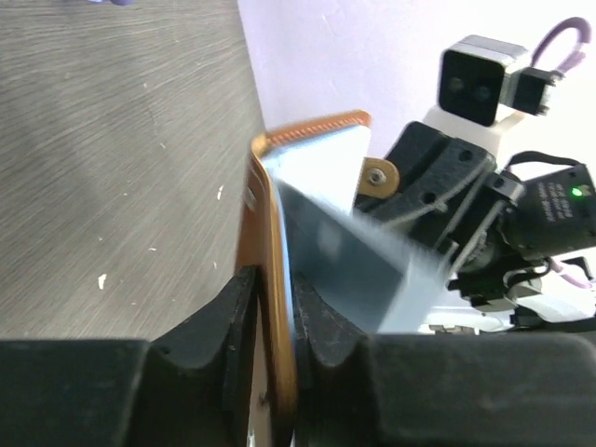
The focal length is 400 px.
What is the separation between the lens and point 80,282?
0.765 feet

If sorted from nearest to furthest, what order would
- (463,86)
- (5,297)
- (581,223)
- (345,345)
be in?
1. (345,345)
2. (5,297)
3. (463,86)
4. (581,223)

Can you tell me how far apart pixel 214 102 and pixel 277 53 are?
0.798 ft

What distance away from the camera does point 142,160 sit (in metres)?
0.314

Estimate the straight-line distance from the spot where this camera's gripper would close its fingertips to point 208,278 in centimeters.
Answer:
27.5

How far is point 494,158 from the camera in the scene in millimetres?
237

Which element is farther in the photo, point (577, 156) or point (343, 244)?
point (577, 156)

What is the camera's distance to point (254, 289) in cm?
11.7

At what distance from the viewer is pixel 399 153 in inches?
9.68

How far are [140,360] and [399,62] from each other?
0.714 metres

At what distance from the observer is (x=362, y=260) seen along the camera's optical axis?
12.9cm

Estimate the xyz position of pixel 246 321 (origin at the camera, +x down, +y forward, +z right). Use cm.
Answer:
(2.3, 9.4, -1.2)

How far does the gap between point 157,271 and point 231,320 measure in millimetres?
249

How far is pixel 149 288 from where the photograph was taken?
304 mm

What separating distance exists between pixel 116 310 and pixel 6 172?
0.371 feet

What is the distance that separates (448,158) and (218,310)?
182 millimetres

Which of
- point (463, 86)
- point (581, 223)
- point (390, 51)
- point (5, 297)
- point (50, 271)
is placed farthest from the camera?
point (390, 51)

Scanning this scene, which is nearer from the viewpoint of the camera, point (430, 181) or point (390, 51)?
point (430, 181)

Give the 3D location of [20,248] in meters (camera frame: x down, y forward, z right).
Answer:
(0.012, 0.195, -0.141)

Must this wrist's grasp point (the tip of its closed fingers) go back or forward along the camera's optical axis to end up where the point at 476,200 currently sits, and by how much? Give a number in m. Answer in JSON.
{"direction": "forward", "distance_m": 0.090}

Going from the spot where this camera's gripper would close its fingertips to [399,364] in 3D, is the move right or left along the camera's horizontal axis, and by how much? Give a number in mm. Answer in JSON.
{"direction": "right", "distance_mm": 20}

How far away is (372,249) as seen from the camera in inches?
4.99

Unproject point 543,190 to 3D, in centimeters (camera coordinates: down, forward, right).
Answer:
(-2.3, 28.8, 17.0)

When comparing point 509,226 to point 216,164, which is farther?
point 216,164

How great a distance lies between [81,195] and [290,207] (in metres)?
0.175

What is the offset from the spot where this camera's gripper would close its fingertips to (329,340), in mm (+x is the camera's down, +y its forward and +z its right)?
(4, -70, 17)

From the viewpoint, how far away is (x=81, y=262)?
23.6 cm
